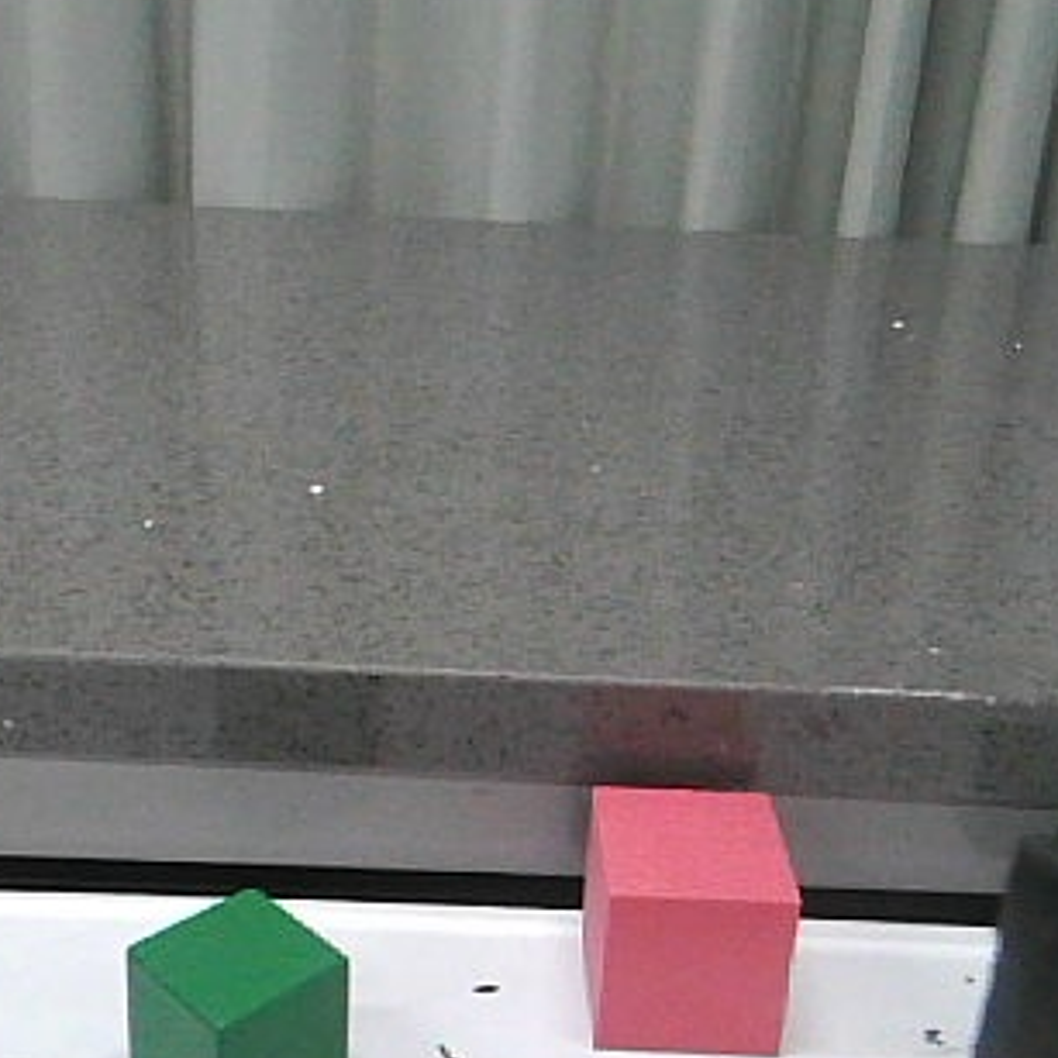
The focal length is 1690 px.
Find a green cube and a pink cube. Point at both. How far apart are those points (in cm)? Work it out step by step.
Green cube: pixel (242, 994), depth ≈ 48.0 cm
Pink cube: pixel (687, 880), depth ≈ 51.9 cm
Difference in the image plane ≈ 13.4 cm
Depth difference = 51.9 − 48.0 = 3.9 cm
Distance = √(difference in the image plane² + depth difference²) = √(13.4² + 3.9²) = 14.0 cm
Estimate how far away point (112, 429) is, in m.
0.75
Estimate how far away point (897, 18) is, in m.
1.05
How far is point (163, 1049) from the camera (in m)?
0.49
